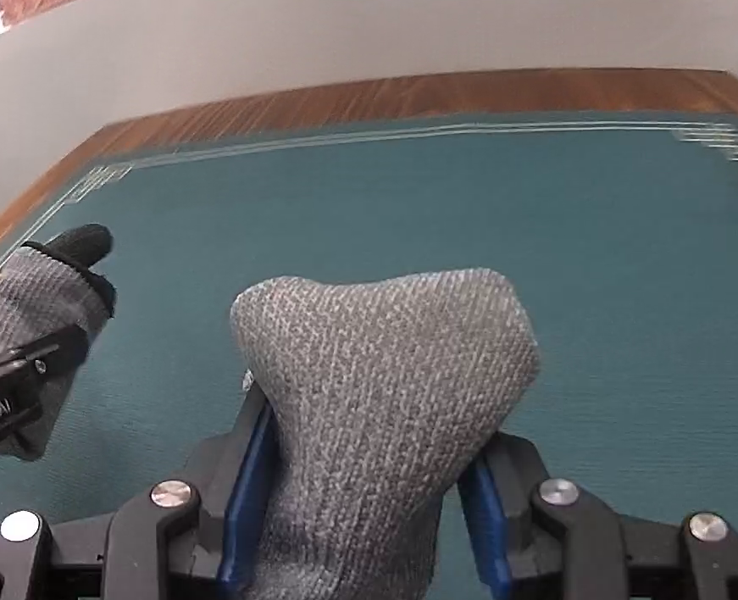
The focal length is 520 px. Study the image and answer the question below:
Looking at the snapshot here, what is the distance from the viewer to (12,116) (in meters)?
0.77

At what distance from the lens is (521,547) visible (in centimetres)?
7.2

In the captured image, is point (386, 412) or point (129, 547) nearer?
point (129, 547)

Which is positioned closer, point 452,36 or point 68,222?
point 68,222

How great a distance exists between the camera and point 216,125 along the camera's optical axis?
616mm

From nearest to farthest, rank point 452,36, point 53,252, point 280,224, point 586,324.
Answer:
point 53,252, point 586,324, point 280,224, point 452,36

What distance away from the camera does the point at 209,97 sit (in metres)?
0.72

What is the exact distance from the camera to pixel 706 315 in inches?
9.67

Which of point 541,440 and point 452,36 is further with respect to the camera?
point 452,36

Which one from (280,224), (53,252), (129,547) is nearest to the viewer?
(129,547)

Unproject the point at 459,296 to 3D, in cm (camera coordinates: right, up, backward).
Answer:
(1.8, 0.1, -10.1)

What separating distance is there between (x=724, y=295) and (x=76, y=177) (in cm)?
67.3

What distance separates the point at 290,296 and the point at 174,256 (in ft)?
1.00

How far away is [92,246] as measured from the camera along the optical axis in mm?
225

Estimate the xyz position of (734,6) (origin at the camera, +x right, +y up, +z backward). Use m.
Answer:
(0.515, 0.396, -0.505)

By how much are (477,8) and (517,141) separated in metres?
0.28

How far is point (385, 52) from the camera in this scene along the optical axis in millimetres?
648

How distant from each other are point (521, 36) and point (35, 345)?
655mm

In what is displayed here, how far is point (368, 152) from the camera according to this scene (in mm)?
467

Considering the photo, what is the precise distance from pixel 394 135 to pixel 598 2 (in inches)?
14.32

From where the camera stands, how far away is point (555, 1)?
566mm

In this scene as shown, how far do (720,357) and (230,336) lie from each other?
0.27m

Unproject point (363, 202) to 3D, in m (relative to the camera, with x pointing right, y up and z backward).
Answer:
(-0.004, 0.074, -0.395)
